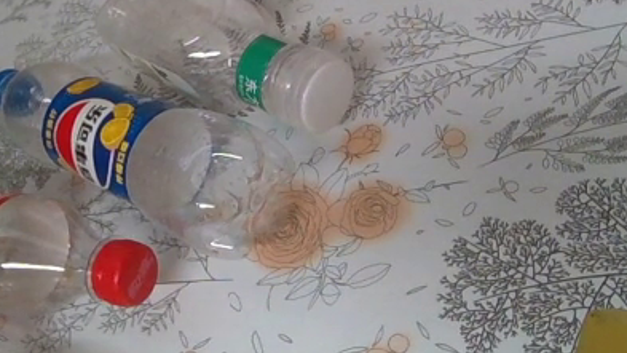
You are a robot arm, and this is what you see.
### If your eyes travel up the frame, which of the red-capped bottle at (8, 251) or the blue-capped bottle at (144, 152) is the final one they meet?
the blue-capped bottle

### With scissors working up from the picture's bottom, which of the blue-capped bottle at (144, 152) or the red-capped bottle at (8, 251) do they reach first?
the red-capped bottle

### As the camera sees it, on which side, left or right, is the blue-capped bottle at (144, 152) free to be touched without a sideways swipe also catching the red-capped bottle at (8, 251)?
right

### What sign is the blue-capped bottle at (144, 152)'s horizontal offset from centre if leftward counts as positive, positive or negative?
positive

